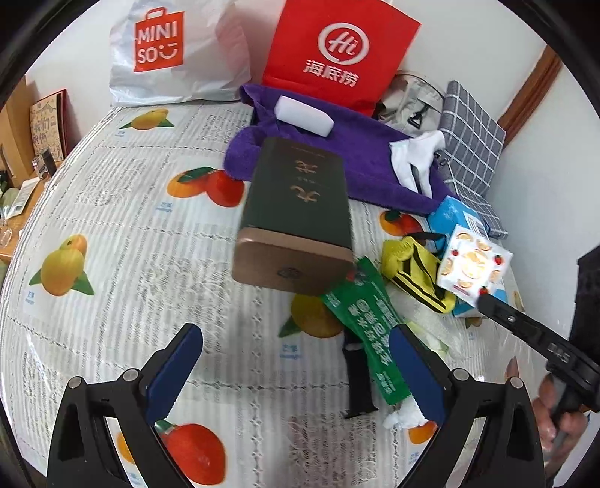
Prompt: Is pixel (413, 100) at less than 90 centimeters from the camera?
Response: Yes.

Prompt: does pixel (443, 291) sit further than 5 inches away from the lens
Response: Yes.

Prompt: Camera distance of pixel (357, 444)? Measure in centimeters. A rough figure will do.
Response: Approx. 14 centimeters.

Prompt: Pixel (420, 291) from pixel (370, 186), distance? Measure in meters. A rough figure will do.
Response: Approx. 0.13 meters.

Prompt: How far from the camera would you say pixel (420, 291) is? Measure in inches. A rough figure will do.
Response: Approx. 8 inches.

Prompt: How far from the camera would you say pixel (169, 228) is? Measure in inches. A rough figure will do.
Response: Approx. 7 inches.

